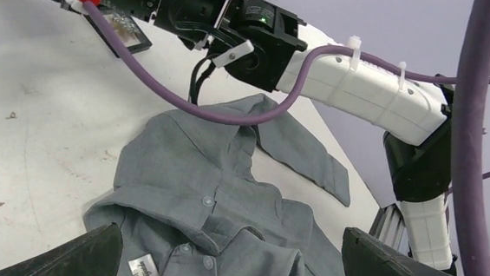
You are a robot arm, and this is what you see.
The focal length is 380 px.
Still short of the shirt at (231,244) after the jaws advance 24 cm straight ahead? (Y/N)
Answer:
N
